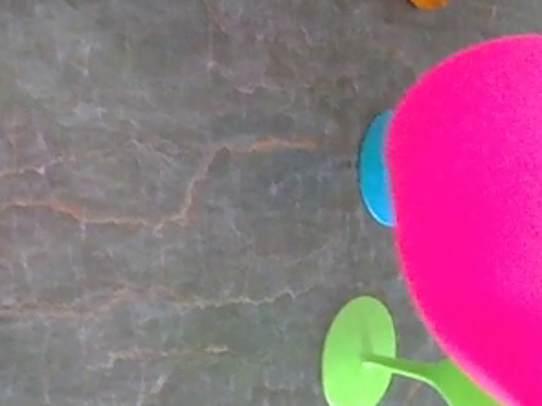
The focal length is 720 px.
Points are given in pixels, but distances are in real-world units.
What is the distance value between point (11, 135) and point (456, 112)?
174 millimetres

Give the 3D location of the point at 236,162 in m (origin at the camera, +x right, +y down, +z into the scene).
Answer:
(-0.019, -0.021, 0.376)

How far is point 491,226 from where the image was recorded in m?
0.19

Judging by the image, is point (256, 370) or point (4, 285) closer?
point (4, 285)

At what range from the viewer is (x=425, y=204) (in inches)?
7.96

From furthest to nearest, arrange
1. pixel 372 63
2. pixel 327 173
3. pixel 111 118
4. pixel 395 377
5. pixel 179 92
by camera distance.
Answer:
pixel 395 377, pixel 372 63, pixel 327 173, pixel 179 92, pixel 111 118

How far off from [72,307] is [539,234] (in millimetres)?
198

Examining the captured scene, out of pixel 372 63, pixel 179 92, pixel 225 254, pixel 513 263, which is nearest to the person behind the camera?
pixel 513 263

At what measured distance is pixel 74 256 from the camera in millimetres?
307

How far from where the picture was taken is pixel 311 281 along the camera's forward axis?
42.4cm

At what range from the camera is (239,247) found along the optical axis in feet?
1.25

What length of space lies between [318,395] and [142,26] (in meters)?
0.24

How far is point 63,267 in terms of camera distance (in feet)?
0.99

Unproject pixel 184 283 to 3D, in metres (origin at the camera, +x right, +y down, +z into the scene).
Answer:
(-0.043, 0.040, 0.353)

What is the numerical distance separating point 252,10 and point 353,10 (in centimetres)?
8.8

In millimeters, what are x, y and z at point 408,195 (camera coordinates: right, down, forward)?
(38, -2, 207)

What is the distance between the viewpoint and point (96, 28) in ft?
1.02

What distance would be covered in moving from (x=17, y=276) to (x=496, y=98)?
0.19 metres

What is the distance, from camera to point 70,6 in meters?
0.30

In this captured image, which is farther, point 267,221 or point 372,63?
point 372,63

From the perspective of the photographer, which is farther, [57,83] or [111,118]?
[111,118]

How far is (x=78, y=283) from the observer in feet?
1.01

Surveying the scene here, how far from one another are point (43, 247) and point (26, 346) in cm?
4.2
